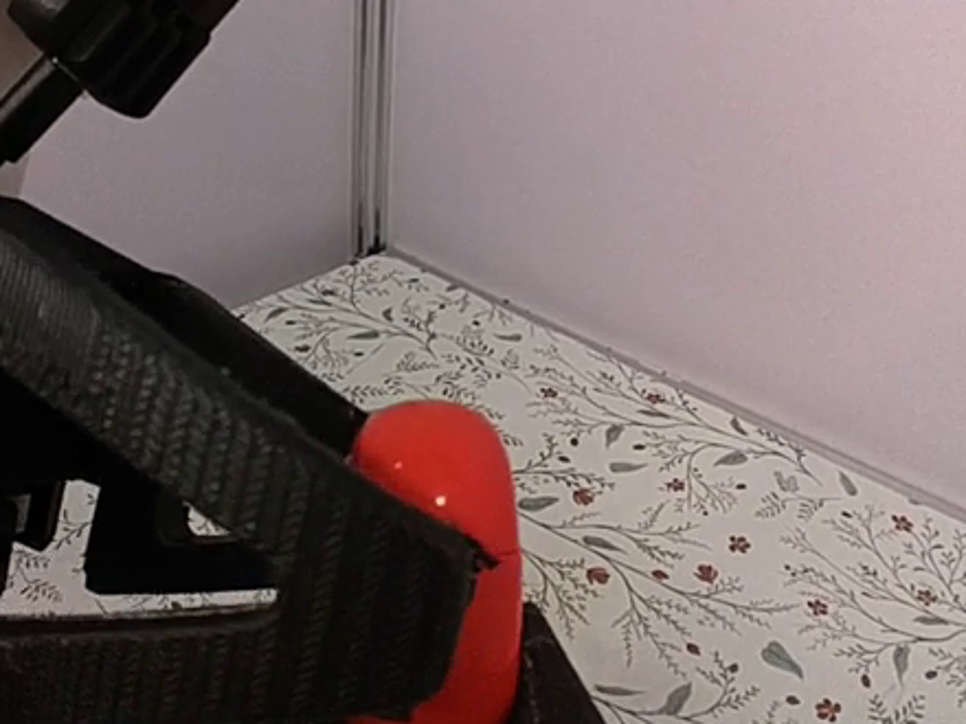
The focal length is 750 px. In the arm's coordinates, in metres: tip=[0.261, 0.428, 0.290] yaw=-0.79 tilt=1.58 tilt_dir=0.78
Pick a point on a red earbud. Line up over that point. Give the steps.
Red earbud: pixel (437, 455)
Going straight down, the gripper lands at: (422, 635)
Error right in the picture ≈ 0.001 m
Error up in the picture ≈ -0.005 m (measured in the arm's xy plane; from this camera angle, the point appears above the landing spot)
Picture right, in the arm's axes = (cos(yaw), sin(yaw)) = (cos(-0.79), sin(-0.79)) = (0.704, -0.710)
Picture up, in the arm's axes = (-sin(yaw), cos(yaw)) = (0.710, 0.704)
Move = error right × picture right + error up × picture up = 0.001 × (0.704, -0.710) + (-0.005) × (0.710, 0.704) = (-0.003, -0.004) m
Goal = tip + move = (0.261, 0.428) + (-0.003, -0.004) = (0.258, 0.424) m
Length of the move = √((-0.003)² + (-0.004)²) = 0.005 m
Lined up to begin with (within 0.02 m)? 0.005 < 0.02, so yes
